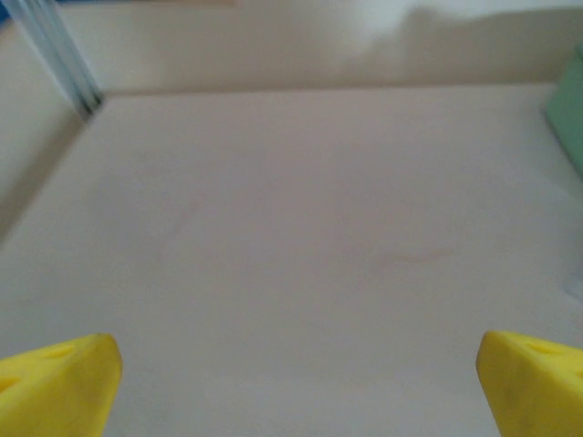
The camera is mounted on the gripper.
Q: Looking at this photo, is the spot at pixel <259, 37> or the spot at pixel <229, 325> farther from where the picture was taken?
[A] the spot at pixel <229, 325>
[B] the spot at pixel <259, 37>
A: [B] the spot at pixel <259, 37>
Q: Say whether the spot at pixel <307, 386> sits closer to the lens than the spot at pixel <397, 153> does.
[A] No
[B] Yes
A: [B] Yes
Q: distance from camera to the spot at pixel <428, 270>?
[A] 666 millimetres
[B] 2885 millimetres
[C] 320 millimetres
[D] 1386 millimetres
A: [C] 320 millimetres
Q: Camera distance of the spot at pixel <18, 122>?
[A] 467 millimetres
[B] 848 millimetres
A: [A] 467 millimetres
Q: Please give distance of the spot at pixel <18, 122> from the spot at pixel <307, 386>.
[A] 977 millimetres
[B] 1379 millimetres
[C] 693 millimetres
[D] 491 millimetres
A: [D] 491 millimetres
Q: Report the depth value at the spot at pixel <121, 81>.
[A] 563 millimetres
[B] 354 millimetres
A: [A] 563 millimetres
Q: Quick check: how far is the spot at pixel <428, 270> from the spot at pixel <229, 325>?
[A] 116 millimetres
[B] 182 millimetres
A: [B] 182 millimetres
